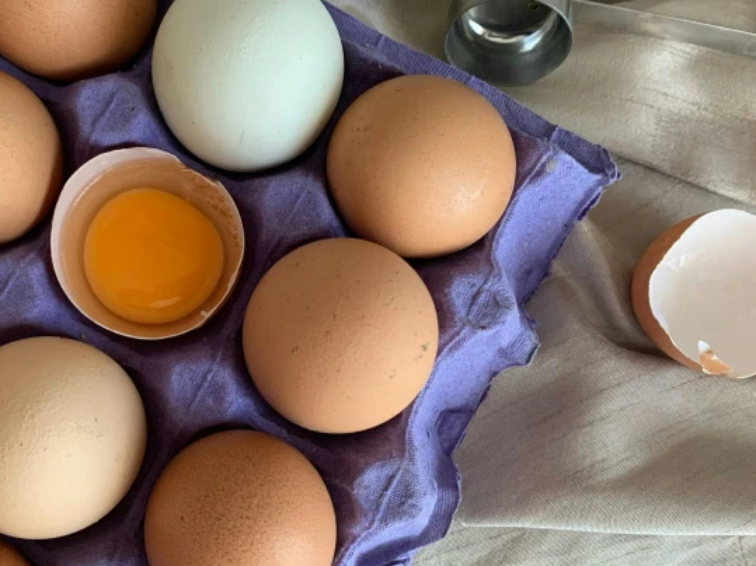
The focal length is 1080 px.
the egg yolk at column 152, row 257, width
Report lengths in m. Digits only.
0.032

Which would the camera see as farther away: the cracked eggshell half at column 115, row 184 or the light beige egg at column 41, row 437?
cracked eggshell half

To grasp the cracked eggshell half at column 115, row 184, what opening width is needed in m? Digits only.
0.044

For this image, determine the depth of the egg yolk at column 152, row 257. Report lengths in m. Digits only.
0.250

